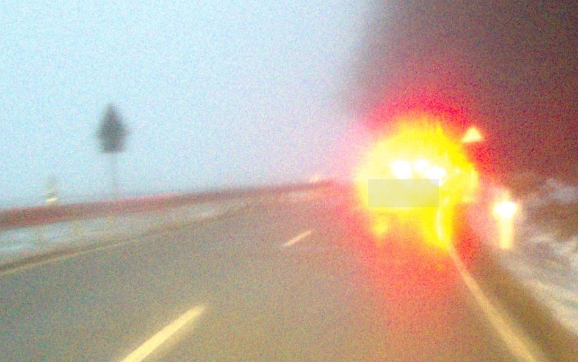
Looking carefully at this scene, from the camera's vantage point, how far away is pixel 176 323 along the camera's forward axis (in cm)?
929

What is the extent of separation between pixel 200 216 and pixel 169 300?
51.7ft

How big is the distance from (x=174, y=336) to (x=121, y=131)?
14037 mm

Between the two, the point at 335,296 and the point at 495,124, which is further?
the point at 495,124

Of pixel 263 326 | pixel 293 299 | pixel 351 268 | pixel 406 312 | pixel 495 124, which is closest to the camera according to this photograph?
pixel 263 326

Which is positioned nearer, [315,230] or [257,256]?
[257,256]

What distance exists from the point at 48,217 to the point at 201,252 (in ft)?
9.20

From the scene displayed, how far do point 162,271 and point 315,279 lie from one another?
2429mm

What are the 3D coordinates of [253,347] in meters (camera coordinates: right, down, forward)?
(-0.29, 1.30, 8.15)

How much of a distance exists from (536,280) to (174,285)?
4505 millimetres

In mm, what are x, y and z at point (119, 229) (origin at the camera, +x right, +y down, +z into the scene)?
(-3644, 998, 21503)

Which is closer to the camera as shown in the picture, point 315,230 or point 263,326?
point 263,326

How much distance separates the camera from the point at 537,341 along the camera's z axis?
27.3 ft

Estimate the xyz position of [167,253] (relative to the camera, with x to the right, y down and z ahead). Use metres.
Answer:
(-2.01, 1.14, 16.47)

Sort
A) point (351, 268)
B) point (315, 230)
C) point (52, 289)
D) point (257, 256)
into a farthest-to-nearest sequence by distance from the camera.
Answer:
point (315, 230) > point (257, 256) > point (351, 268) > point (52, 289)

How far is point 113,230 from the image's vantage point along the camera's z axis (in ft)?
70.3

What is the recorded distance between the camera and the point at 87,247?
17.3 meters

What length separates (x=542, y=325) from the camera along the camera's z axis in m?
9.21

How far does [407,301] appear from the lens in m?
10.8

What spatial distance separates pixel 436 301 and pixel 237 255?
5844 mm

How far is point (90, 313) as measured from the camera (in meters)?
10.1

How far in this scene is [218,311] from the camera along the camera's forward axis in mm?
10189

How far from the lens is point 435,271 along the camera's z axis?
13459mm
